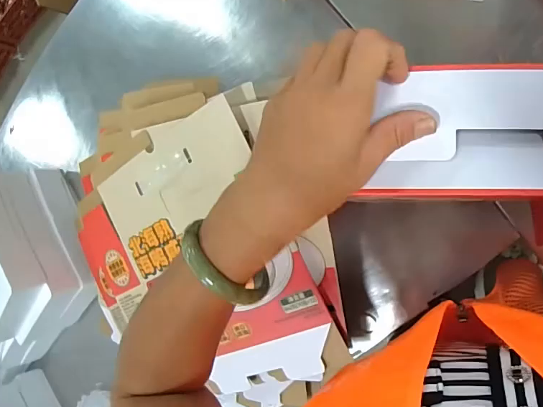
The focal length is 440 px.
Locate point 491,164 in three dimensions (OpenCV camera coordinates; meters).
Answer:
(0.142, -0.026, 0.260)

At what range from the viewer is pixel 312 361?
1.762ft

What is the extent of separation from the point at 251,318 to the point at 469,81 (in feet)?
1.377

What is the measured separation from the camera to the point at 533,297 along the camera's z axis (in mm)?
437

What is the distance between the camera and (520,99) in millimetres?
248

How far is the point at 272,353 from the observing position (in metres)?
0.564

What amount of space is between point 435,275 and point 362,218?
0.418 feet

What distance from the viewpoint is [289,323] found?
0.541 m

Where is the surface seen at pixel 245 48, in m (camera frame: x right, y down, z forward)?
(-0.051, -0.246, 0.684)

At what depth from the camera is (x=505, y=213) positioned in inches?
20.10

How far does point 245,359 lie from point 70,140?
1747 millimetres

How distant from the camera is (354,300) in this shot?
0.597m

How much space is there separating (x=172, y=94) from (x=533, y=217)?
0.518m

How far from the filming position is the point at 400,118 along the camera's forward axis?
0.881ft

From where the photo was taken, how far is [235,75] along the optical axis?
27.44 inches

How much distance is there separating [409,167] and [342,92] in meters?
0.073

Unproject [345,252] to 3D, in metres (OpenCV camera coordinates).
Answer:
(0.102, 0.068, 0.608)
